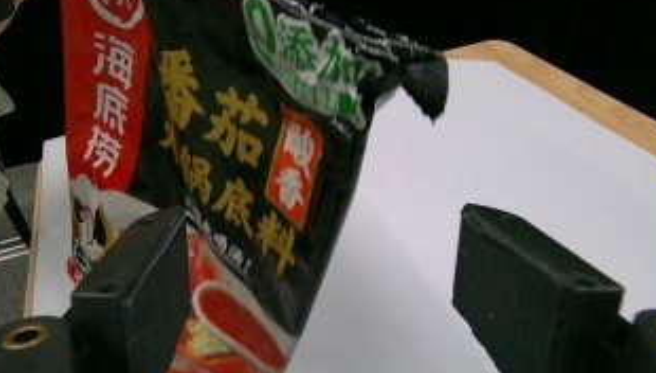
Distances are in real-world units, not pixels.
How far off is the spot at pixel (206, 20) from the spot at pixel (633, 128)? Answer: About 47.8 centimeters.
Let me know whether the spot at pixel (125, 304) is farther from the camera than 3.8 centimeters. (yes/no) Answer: Yes.
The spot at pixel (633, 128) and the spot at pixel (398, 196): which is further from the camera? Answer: The spot at pixel (633, 128).
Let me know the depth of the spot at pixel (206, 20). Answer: About 13.5 centimeters.
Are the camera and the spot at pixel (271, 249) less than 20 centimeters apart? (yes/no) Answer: Yes.
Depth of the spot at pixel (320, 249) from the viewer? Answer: About 12.4 centimeters.
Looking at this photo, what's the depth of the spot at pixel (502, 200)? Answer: About 37.7 centimeters.
